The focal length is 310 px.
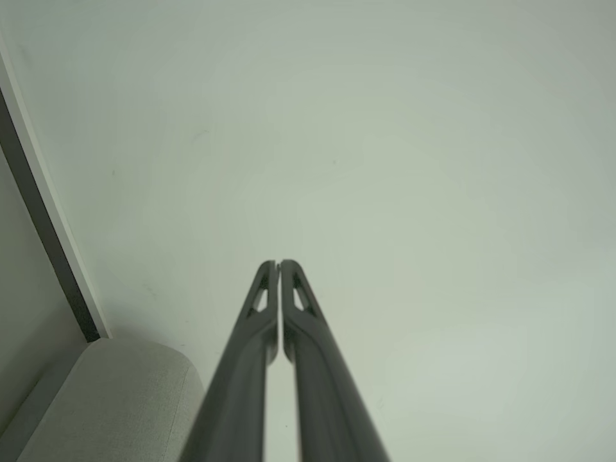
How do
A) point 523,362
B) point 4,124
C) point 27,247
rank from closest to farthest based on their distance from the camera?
1. point 4,124
2. point 27,247
3. point 523,362

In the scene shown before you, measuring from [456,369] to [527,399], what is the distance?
30.7cm

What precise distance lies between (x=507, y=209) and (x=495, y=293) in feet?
0.743

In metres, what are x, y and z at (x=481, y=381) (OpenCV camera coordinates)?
(0.515, 0.449, 0.959)

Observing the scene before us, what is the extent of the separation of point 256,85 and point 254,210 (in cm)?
22.9

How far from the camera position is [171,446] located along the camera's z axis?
19.30 inches

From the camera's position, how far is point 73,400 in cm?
49.8

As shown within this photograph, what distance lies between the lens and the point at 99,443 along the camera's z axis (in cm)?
44.5

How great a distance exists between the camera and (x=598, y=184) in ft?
2.169

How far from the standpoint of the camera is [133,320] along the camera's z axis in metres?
0.746

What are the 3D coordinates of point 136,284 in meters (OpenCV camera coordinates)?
(-0.405, 0.127, 0.693)

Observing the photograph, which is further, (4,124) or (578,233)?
(578,233)

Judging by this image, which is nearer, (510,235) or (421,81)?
(421,81)

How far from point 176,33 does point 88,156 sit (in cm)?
27.4

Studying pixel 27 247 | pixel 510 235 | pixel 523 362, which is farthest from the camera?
pixel 523 362

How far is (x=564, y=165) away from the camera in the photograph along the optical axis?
0.637 meters

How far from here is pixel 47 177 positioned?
21.45 inches

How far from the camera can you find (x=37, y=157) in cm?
51.9

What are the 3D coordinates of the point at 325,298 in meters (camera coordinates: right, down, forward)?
(0.040, 0.162, 0.758)

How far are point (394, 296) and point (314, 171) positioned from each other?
37.2 cm

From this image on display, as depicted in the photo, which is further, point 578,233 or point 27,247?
point 578,233

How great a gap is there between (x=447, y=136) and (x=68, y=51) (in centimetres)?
65.6

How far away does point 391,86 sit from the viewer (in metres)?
0.544
